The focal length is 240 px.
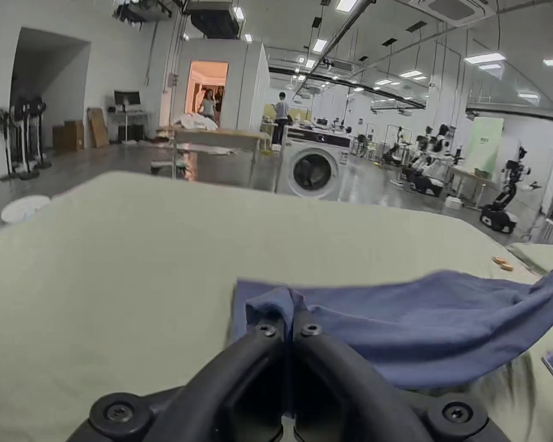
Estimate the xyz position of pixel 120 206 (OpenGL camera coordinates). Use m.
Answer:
(-0.492, 0.039, -0.661)

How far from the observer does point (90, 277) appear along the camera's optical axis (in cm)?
38.3

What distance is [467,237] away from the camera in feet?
3.026

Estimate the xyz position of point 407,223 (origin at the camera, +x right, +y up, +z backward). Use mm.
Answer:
(573, -15, -958)

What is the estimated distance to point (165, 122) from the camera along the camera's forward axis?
19.485ft

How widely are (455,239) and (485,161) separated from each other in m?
4.952

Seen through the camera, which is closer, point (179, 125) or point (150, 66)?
point (179, 125)

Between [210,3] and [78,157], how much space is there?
169.79 inches

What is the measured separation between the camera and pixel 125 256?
1.544ft

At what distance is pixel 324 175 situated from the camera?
220.4 cm

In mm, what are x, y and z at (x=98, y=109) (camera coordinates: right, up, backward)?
(-3896, 2336, -3943)

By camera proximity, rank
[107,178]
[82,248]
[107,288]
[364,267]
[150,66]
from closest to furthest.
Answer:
[107,288] → [82,248] → [364,267] → [107,178] → [150,66]

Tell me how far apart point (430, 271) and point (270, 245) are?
48.9 centimetres

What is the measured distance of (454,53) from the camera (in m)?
4.630

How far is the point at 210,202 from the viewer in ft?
2.675

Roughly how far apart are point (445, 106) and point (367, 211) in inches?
278.52

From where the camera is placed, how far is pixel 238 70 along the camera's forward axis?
5.788m

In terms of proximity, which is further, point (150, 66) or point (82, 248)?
point (150, 66)

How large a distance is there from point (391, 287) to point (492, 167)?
17.756ft

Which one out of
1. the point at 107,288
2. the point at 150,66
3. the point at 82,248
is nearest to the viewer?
the point at 107,288

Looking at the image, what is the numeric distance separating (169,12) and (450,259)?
7.408 metres

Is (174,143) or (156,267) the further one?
(174,143)

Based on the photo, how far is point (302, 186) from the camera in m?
2.218
